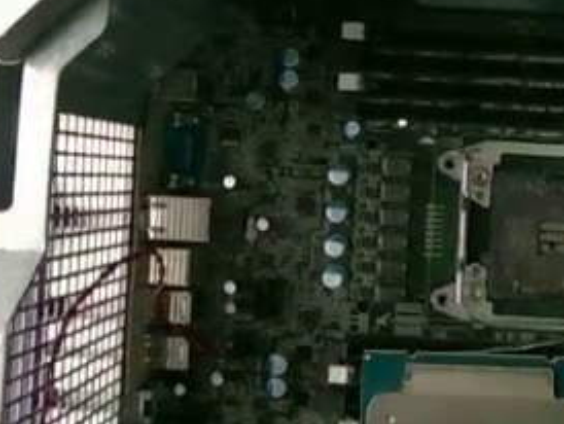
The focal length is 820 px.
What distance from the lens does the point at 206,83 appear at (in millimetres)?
344

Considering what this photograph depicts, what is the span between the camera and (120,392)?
31.7cm

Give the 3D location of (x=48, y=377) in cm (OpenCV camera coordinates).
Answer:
(-6.3, 4.5, 24.1)

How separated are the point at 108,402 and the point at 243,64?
139mm

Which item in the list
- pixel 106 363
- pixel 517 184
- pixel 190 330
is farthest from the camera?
pixel 190 330

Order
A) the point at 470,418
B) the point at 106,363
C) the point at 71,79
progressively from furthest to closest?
the point at 106,363 > the point at 71,79 > the point at 470,418

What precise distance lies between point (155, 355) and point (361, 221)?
0.096 metres

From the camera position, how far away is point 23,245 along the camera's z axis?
215mm

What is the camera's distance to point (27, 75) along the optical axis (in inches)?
8.45

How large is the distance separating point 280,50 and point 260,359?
0.415 ft

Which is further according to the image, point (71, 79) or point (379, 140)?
point (379, 140)

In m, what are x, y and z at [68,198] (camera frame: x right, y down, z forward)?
(-0.063, -0.005, 0.259)

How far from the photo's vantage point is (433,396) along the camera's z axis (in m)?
0.153

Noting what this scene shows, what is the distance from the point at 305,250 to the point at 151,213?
2.49 inches

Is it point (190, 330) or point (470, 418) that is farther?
point (190, 330)

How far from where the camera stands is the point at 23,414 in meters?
0.219

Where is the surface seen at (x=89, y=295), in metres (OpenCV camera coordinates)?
(-0.060, 0.026, 0.277)

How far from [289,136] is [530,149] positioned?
0.323 feet

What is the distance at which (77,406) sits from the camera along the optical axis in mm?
273

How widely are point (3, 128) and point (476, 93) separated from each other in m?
0.184

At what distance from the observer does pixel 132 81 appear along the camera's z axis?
27.6 centimetres

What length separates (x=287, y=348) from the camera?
1.124 ft

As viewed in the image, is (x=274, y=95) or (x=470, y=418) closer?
(x=470, y=418)
